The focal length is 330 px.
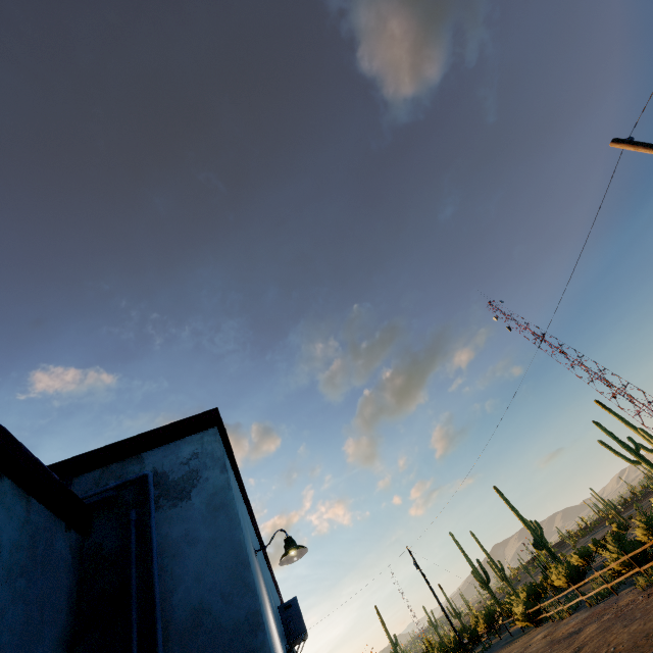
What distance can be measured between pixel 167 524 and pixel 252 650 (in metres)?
1.52

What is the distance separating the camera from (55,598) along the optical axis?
2.90 metres

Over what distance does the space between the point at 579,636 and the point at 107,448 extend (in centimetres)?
1585

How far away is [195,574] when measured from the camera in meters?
3.33

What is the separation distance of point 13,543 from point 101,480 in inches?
59.8

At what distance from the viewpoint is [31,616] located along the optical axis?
2.57m

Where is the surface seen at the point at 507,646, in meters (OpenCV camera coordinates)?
(11.86, 20.94, 21.38)

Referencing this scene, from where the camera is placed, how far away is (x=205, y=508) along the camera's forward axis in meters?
3.82

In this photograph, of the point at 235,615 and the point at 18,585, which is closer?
the point at 18,585

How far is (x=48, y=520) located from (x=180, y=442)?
154cm

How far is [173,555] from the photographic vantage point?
11.4 feet

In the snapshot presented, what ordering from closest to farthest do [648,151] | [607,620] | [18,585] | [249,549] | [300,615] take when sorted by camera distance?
[18,585]
[249,549]
[300,615]
[648,151]
[607,620]

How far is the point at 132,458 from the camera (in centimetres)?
430

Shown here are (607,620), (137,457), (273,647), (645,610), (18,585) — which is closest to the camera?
(18,585)

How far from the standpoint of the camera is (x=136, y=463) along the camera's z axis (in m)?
4.25

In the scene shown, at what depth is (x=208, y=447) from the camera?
4430mm

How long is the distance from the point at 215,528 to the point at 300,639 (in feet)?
14.2

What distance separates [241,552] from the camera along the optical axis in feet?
11.4

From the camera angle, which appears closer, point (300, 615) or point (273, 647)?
point (273, 647)

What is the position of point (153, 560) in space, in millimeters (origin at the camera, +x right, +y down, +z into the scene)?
(-1757, 2378, 3316)

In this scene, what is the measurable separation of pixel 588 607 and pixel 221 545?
21.1 meters

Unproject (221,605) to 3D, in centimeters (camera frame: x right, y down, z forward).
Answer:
(-101, 269, 314)

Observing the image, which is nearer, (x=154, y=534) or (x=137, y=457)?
(x=154, y=534)
